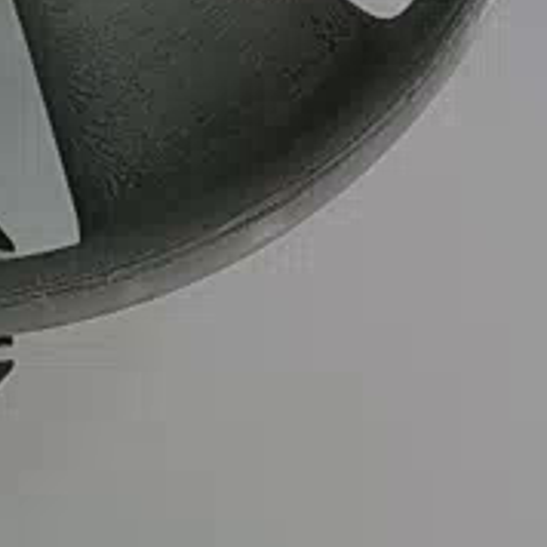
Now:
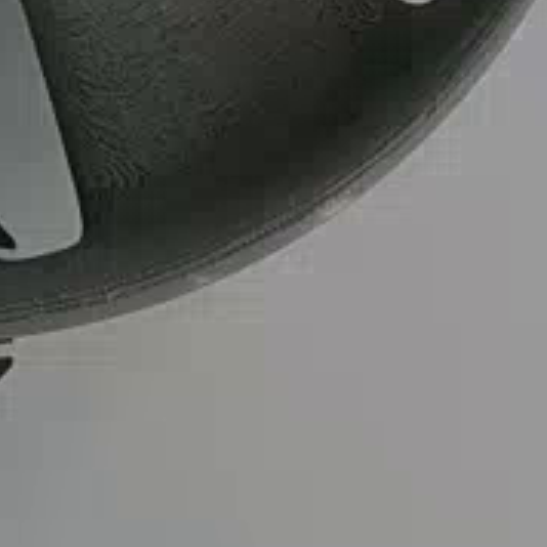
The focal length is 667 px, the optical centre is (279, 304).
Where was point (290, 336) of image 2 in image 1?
[201, 401]
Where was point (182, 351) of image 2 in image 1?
[112, 407]
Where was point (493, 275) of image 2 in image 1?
[375, 361]
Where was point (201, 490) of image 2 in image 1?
[118, 526]
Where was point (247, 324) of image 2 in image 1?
[166, 388]
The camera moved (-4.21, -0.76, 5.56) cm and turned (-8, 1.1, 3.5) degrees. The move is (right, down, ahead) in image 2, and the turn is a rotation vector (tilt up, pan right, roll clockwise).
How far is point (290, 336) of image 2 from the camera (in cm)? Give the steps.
In image 1: (201, 401)
Lens distortion: small
Without the rotation = (201, 401) rotated by (8, -1.1, -3.5) degrees = (192, 312)
Disparity in x = 192 − 290 = -98 px
Pixels from centre = 192 − 279 = -87 px
Depth = (focal length × move right − pixels from centre × move ahead) ÷ disparity = (667 × (-4.21) − (-87) × 5.56) ÷ (-98) = (-2808.07 − (-483.72)) ÷ (-98) = -2324.35 ÷ (-98) = 23.7 cm
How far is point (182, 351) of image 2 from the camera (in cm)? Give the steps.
In image 1: (112, 407)
Lens distortion: small
Without the rotation = (112, 407) rotated by (8, -1.1, -3.5) degrees = (104, 324)
Disparity in x = 104 − 182 = -78 px
Pixels from centre = 104 − 279 = -175 px
Depth = (focal length × move right − pixels from centre × move ahead) ÷ disparity = (667 × (-4.21) − (-175) × 5.56) ÷ (-78) = (-2808.07 − (-973)) ÷ (-78) = -1835.07 ÷ (-78) = 23.5 cm
